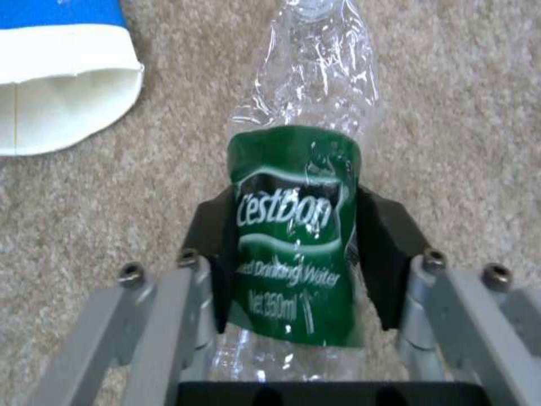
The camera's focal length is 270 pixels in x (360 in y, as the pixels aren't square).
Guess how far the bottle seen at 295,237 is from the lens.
The camera is 9.8 centimeters from the bottle seen at 295,237.
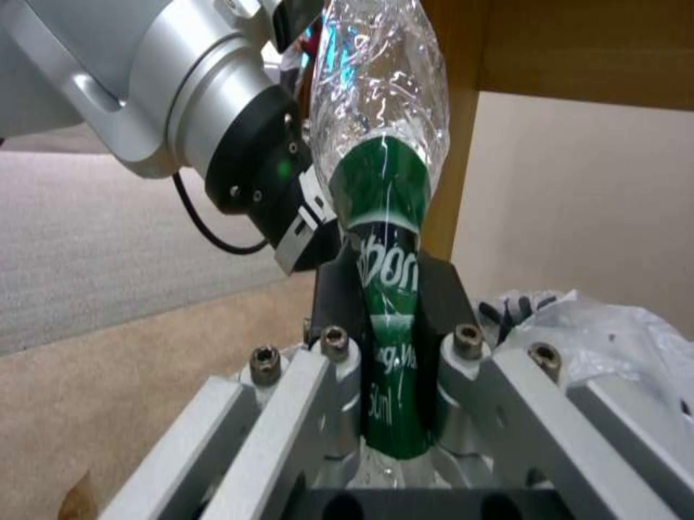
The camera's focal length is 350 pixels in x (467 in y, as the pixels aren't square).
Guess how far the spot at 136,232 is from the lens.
The camera is 156.9 centimeters from the spot at 136,232.
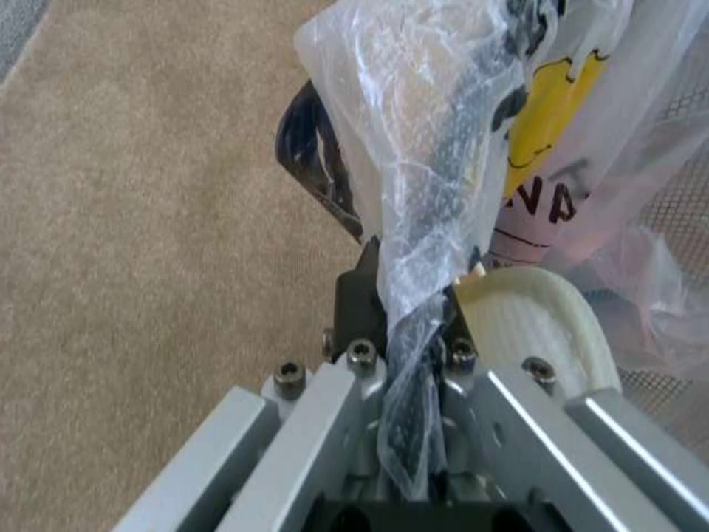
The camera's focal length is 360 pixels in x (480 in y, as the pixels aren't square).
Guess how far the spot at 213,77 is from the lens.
The camera is 56.7 centimeters from the spot at 213,77.
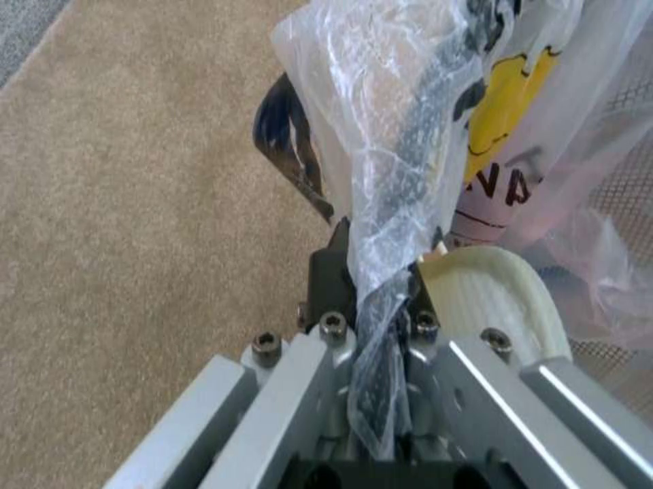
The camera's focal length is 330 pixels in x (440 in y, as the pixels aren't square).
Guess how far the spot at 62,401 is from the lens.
The camera is 31.2 centimeters from the spot at 62,401.
